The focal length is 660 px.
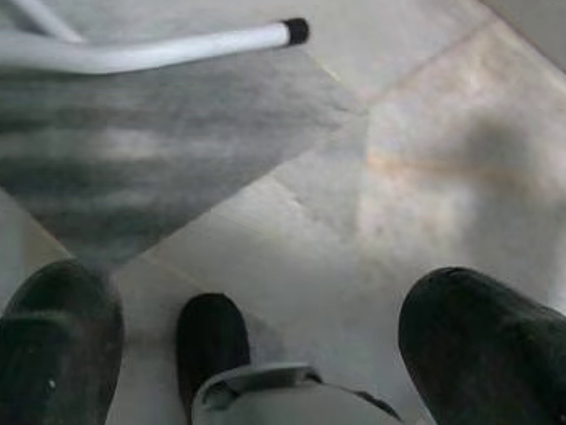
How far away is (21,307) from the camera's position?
0.250ft

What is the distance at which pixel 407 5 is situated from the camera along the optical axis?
0.733m

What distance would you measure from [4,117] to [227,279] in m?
0.290

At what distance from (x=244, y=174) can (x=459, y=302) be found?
597mm

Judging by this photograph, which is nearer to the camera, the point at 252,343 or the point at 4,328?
the point at 4,328

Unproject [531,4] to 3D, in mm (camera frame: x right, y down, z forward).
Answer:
(251, -212, 705)

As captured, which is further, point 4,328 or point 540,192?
point 540,192

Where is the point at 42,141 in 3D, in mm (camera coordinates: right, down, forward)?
(-251, -74, 667)

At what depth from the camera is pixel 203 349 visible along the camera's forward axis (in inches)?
23.90

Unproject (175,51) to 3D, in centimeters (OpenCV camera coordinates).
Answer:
(-10.2, -15.2, 61.8)

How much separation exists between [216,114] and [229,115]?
0.014m

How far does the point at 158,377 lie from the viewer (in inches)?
25.19

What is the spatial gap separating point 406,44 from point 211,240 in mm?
297

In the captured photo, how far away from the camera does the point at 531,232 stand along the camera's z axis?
0.703 metres

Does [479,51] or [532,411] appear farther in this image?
[479,51]

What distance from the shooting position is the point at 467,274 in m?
0.100

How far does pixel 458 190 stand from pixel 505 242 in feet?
0.234

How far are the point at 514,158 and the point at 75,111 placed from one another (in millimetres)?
463

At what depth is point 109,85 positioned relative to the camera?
685 millimetres

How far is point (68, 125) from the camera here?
2.208ft

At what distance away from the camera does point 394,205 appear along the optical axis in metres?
0.694
